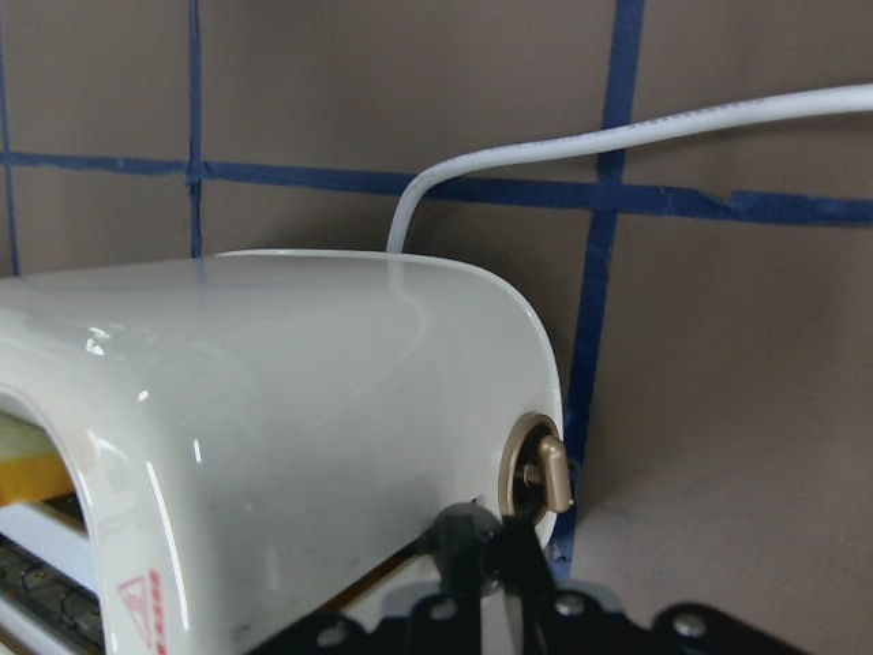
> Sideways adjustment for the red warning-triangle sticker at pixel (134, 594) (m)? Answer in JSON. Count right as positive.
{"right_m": -0.078}
